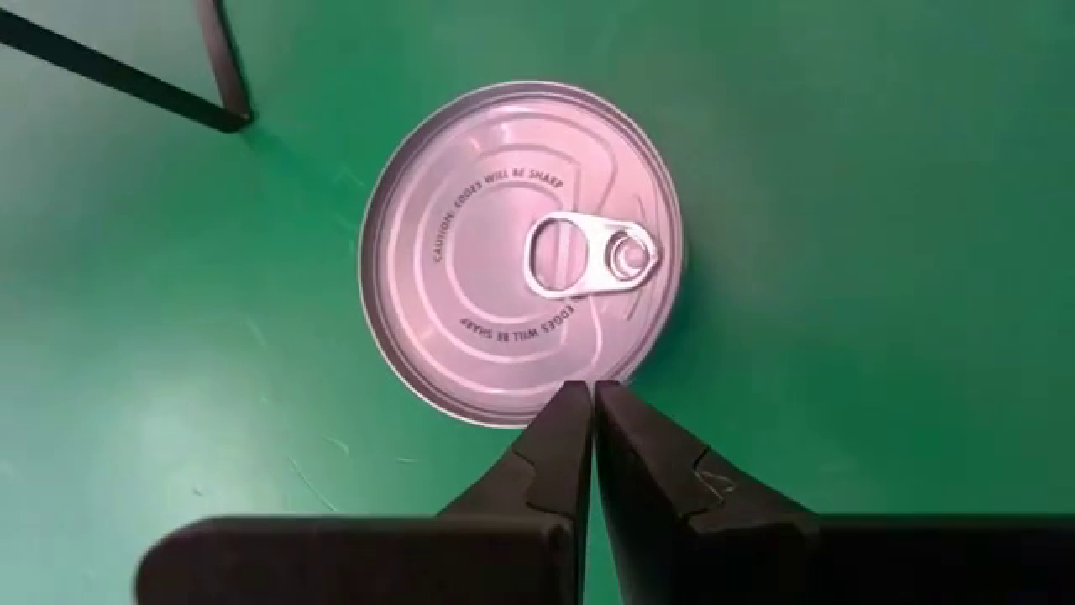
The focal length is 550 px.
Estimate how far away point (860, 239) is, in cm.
14.0
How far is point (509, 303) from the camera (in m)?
0.122
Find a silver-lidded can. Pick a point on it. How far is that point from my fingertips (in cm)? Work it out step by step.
Where the fingertips would meet: at (592, 403), depth ≈ 11.0 cm
Silver-lidded can: at (521, 251), depth ≈ 12.3 cm
Forward = object depth - fingertip depth = 12.3 - 11.0 = 1.3 cm
Right of the fingertips ≈ -1.5 cm
Down from the fingertips ≈ -3.2 cm
Distance = sqrt(forward^2 + right^2 + down^2) = sqrt(1.3^2 + (-1.5)^2 + (-3.2)^2) = 3.8 cm
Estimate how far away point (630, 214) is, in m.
0.116
